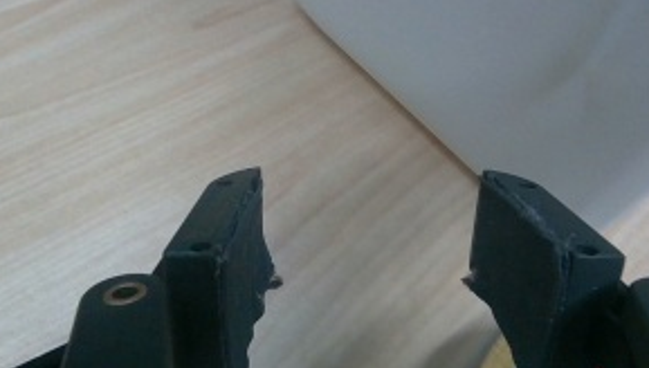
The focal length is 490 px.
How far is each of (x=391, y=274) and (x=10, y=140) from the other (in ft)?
0.483

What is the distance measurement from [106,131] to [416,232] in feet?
0.393

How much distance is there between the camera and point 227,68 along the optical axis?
7.91 inches

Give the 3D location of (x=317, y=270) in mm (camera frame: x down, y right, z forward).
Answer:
(28, -2, 155)

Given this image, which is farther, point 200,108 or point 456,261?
point 200,108

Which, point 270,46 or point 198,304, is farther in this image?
point 270,46

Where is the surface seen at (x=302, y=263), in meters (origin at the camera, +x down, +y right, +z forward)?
(0.026, -0.007, 0.156)

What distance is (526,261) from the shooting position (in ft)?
0.248

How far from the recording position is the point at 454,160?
179mm

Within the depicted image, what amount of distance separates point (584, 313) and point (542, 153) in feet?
0.251

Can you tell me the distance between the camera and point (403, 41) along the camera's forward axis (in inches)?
6.41

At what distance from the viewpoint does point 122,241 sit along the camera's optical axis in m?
0.160

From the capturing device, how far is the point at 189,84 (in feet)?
0.644

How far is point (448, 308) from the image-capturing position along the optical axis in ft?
0.489

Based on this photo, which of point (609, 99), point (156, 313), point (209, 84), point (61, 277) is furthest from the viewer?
point (209, 84)

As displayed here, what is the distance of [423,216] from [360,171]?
28 millimetres

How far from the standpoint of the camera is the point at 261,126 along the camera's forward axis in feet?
0.609

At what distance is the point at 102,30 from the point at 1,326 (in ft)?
0.422

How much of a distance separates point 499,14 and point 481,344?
92 mm

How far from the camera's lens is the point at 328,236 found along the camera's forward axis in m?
0.161

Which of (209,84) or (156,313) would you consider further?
(209,84)

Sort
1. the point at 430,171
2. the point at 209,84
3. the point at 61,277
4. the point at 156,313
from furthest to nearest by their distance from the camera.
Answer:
the point at 209,84 > the point at 430,171 > the point at 61,277 > the point at 156,313

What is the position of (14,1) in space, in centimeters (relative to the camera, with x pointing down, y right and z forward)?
(-8.3, -14.0, 22.1)
